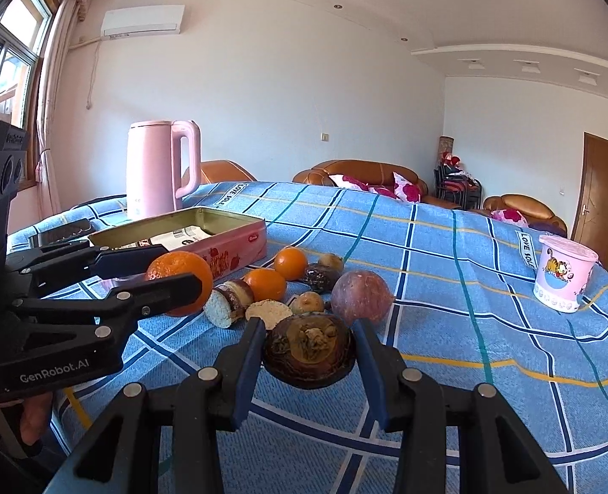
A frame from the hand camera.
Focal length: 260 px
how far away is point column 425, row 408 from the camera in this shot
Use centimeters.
5.5 centimeters
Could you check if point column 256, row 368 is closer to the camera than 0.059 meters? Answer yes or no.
no
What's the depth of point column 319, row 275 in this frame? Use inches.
9.7 inches
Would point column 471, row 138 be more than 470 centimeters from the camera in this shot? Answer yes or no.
no
